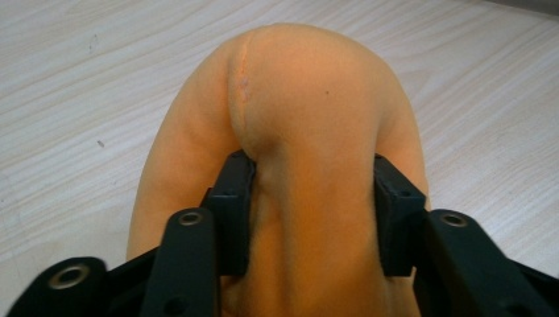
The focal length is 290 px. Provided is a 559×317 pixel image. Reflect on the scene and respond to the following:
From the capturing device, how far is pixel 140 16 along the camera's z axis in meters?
0.215

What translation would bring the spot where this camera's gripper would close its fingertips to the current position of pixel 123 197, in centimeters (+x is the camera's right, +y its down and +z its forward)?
(-10.3, 1.6, 5.6)

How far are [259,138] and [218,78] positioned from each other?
1.04 inches

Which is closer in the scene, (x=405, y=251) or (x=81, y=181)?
(x=405, y=251)

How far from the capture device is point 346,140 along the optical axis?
0.087 m

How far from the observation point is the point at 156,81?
0.642 ft

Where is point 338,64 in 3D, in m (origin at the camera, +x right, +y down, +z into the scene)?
(0.019, -0.030, 0.091)

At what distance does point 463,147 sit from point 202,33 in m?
0.192

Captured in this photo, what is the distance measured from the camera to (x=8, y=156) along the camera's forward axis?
0.180 m

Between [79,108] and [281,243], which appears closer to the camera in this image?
[281,243]

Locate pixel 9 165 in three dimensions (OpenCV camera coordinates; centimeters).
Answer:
(-16.9, 0.4, 17.8)

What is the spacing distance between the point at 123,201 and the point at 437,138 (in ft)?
0.638

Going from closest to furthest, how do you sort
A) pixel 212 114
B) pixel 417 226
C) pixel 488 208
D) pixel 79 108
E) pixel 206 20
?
1. pixel 417 226
2. pixel 212 114
3. pixel 488 208
4. pixel 79 108
5. pixel 206 20

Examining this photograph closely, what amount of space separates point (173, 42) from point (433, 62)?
18.3 centimetres

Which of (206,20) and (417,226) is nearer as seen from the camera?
(417,226)

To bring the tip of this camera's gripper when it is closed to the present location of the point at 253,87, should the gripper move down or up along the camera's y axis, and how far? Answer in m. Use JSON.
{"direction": "up", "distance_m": 0.030}

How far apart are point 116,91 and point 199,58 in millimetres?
61

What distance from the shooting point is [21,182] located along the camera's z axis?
0.174m

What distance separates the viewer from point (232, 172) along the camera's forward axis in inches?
3.45

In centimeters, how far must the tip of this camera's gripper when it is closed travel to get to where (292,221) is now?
3.4

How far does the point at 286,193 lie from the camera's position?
8.4cm

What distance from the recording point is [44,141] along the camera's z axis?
0.183m

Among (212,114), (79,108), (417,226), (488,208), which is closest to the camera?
(417,226)

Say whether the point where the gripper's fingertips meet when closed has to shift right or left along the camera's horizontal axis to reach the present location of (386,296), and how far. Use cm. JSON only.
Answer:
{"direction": "right", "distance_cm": 2.1}

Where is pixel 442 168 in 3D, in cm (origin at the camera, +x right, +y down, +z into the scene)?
(9.8, 0.6, 17.1)

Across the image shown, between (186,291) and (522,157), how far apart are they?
0.672ft

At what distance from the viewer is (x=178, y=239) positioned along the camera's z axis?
0.210 ft
